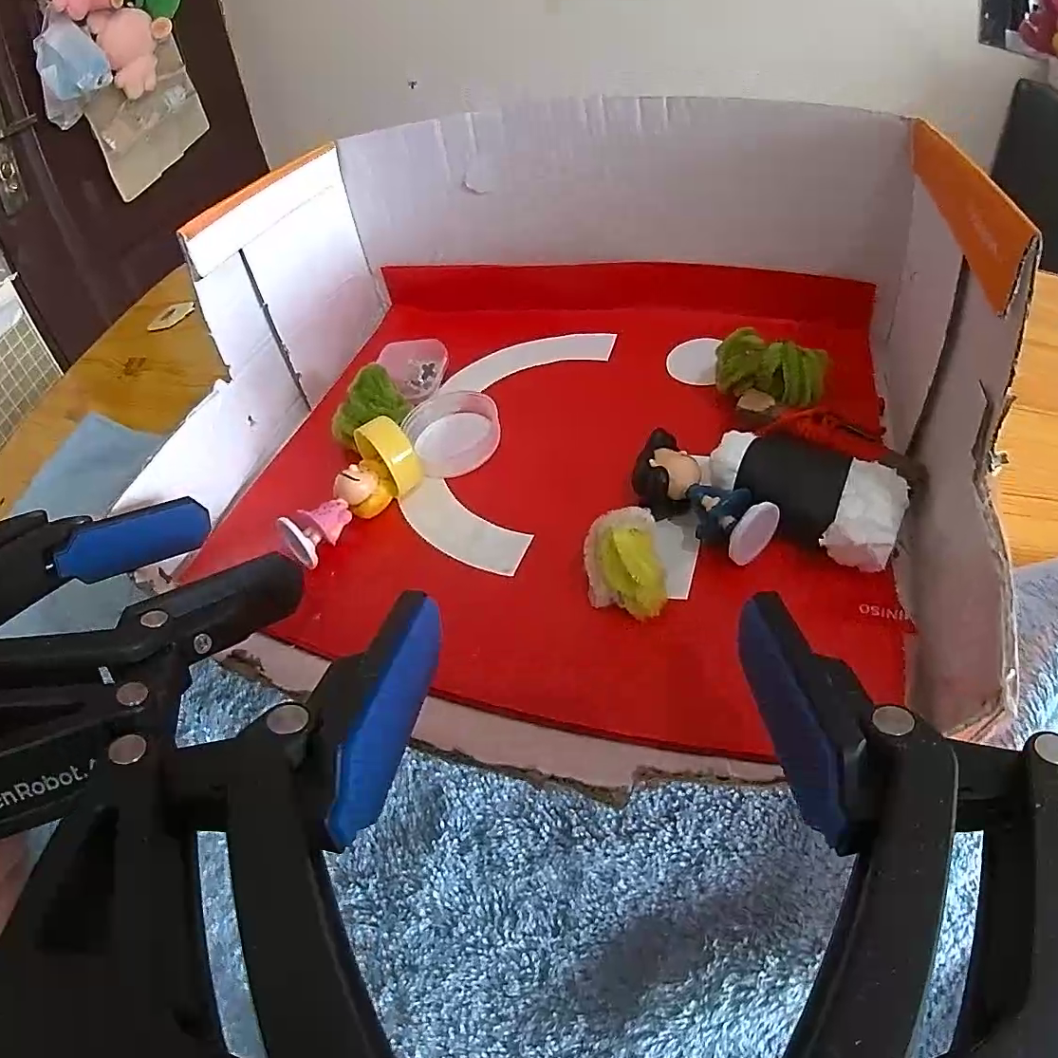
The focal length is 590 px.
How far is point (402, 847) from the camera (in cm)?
12.8
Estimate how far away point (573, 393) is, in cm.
25.0
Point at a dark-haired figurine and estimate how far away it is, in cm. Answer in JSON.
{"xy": [672, 483], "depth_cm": 18.6}
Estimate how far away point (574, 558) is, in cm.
18.8
